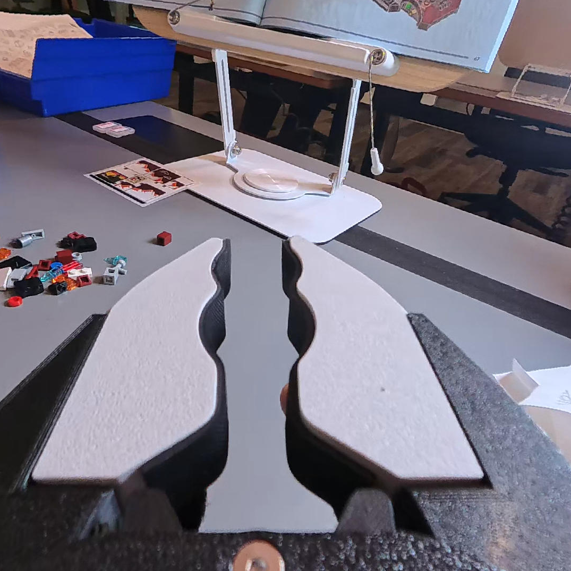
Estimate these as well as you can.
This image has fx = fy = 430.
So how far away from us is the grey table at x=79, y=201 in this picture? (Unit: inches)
about 15.5 in
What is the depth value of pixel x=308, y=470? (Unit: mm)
about 75 mm
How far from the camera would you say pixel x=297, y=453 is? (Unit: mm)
about 76 mm
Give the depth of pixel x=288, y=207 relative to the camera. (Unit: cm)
about 44.5 cm
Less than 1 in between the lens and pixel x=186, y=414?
nope
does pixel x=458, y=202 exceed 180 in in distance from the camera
nope
